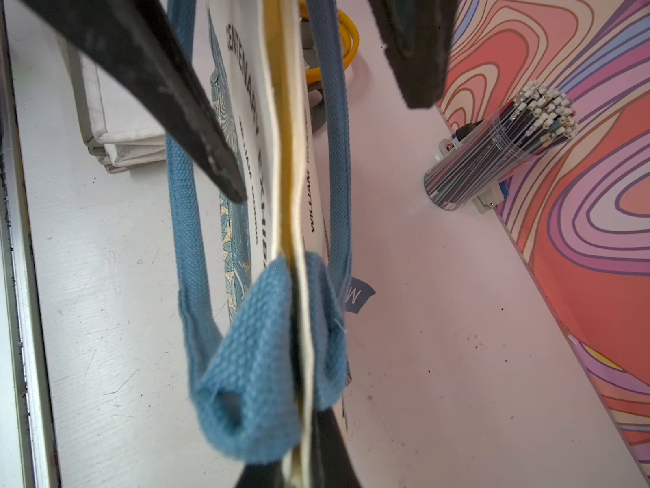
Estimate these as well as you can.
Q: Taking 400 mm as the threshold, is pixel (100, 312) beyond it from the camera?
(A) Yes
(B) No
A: (B) No
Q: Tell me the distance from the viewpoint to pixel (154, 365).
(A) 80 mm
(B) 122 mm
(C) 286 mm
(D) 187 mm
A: (C) 286 mm
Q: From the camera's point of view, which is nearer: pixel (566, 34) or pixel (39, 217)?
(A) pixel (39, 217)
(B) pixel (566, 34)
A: (A) pixel (39, 217)
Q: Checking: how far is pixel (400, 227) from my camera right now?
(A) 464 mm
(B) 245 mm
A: (A) 464 mm
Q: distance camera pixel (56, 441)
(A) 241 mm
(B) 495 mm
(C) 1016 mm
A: (A) 241 mm
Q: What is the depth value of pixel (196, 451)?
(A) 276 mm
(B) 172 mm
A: (A) 276 mm
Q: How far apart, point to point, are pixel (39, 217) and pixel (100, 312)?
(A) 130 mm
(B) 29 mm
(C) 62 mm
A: (A) 130 mm
